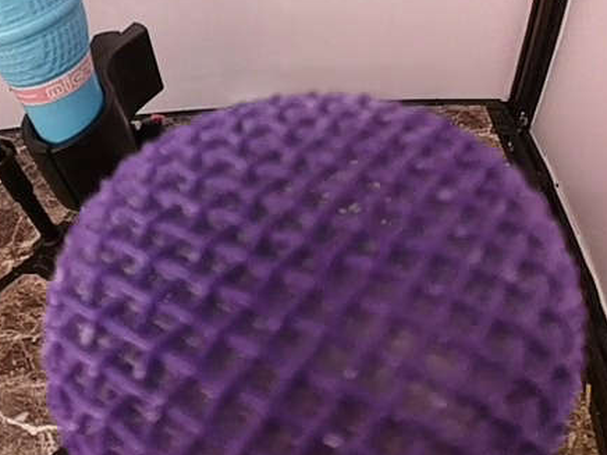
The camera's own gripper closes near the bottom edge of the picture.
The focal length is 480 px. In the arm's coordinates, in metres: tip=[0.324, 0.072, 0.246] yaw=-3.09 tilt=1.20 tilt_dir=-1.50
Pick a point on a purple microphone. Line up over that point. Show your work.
Purple microphone: pixel (219, 380)
Going straight down, the gripper lands at: (302, 435)
Offset right in the picture ≈ -0.005 m
Offset up in the picture ≈ -0.011 m, after correcting for the viewing angle (in raw pixels, the point is above the landing spot)
Picture right, in the arm's axes = (cos(yaw), sin(yaw)) = (cos(-3.09), sin(-3.09)) = (-0.999, -0.052)
Picture up, in the arm's axes = (-sin(yaw), cos(yaw)) = (0.052, -0.999)
Move = offset right × picture right + offset up × picture up = -0.005 × (-0.999, -0.052) + (-0.011) × (0.052, -0.999) = (0.004, 0.011) m
Target = tip + move = (0.324, 0.072) + (0.004, 0.011) = (0.328, 0.083) m
Length of the move = √(0.004² + 0.011²) = 0.012 m
Lined up before the move (within 0.02 m)? 0.012 < 0.02, so yes
